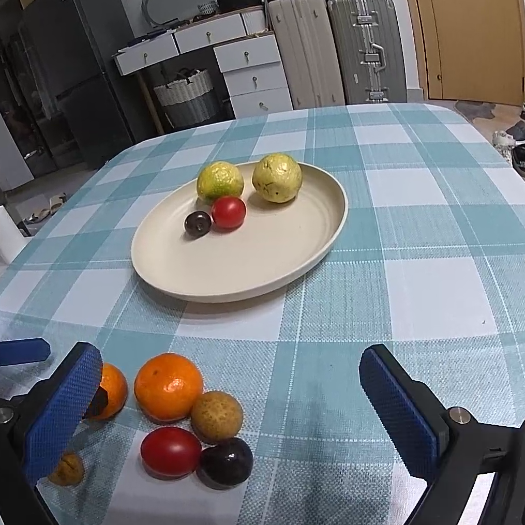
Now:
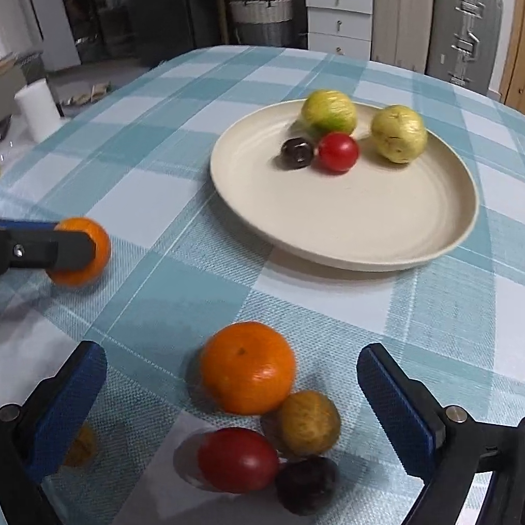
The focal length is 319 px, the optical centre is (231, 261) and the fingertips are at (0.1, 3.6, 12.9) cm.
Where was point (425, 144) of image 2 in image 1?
[301, 178]
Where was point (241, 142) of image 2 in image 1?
[156, 228]
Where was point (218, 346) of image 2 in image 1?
[142, 373]
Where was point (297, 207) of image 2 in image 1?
[202, 266]
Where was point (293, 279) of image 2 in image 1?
[203, 320]
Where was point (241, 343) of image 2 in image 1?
[156, 367]
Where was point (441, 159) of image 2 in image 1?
[320, 184]
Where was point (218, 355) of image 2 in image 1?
[142, 379]
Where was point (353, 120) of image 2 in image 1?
[237, 181]
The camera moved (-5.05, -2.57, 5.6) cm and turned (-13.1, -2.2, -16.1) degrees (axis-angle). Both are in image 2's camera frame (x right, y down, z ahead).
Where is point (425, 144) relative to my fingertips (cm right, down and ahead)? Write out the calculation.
Same point in image 1: (301, 178)
Lens distortion: too large to triangulate
Depth ≈ 20.6 cm
Right of the camera ≈ 15.4 cm
Down from the camera ≈ -9.2 cm
Offset = (right, down, depth) - fingertips = (15.4, -9.2, 20.6) - (0.1, 3.6, 12.9) = (15.3, -12.8, 7.7) cm
If I closed now, would that point be between the fingertips? no
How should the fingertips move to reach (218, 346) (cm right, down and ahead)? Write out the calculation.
Same point in image 1: (142, 373)
Lens distortion: too large to triangulate
Depth ≈ 12.6 cm
Right of the camera = (x - centre x) × depth / focal length = (218 - 231) × 12.6 / 319 = -0.5 cm
Down from the camera = (y - centre y) × depth / focal length = (346 - 261) × 12.6 / 319 = 3.4 cm
Offset = (right, down, depth) - fingertips = (-0.5, 3.4, 12.6) - (0.1, 3.6, 12.9) = (-0.6, -0.2, -0.3) cm
If I closed now, would that point be between the fingertips? yes
